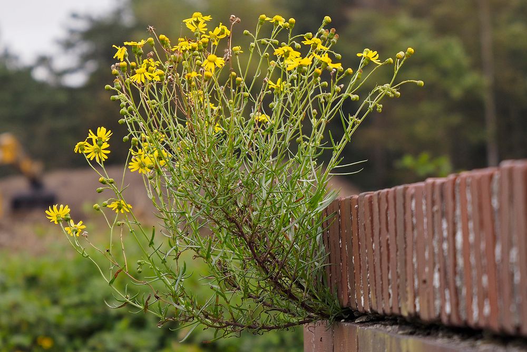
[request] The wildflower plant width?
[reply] The wildflower plant: about 0.51m.
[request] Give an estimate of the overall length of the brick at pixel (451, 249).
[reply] It's about 0.19m long.
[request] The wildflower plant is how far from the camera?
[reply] Close to 1.42m.
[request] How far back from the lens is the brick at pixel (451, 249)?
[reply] It's 1.18m away.
